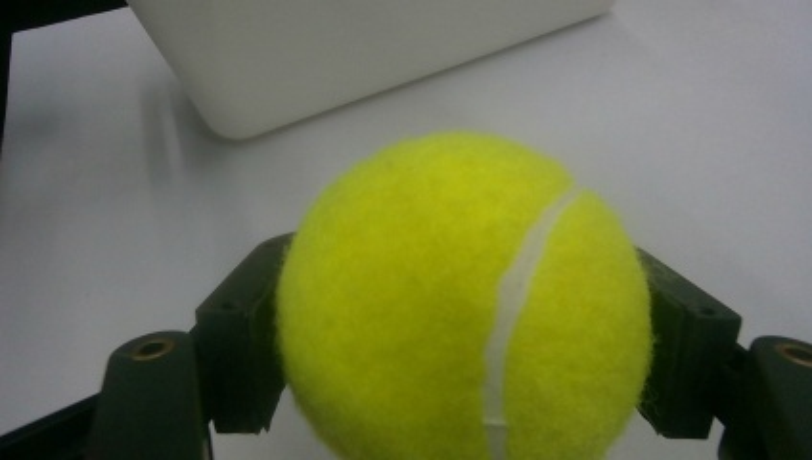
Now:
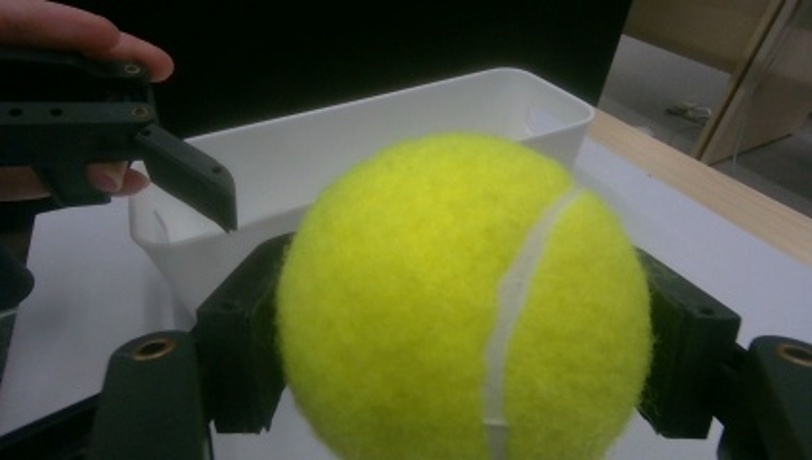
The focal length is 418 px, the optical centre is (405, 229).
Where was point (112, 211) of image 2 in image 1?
[97, 29]
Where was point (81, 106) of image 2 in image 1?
out of view
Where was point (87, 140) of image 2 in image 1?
out of view
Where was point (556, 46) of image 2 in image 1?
out of view
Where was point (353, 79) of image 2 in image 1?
out of view
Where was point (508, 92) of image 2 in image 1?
out of view
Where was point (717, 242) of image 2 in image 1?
out of view
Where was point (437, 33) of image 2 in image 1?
out of view
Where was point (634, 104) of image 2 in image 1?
out of view
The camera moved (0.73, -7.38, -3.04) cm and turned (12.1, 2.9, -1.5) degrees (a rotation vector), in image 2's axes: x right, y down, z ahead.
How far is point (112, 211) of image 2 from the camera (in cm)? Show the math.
Same point in image 1: (97, 29)
Lens distortion: small
Without the rotation = (97, 29) rotated by (-12.1, -2.9, 1.5) degrees = (93, 116)
Disparity in y = 116 - 211 = -95 px
Pixels from centre = 116 - 229 = -113 px
Depth = (focal length * move down - pixels from centre * move ahead) / disparity = (418 * (-7.38) - (-113) * (-3.04)) / (-95) = (-3084.84 - 343.52) / (-95) = -3428.36 / (-95) = 36.1 cm
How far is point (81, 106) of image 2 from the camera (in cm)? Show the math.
Same point in image 1: out of view, so can't triangulate
Estimated depth: about 13.8 cm
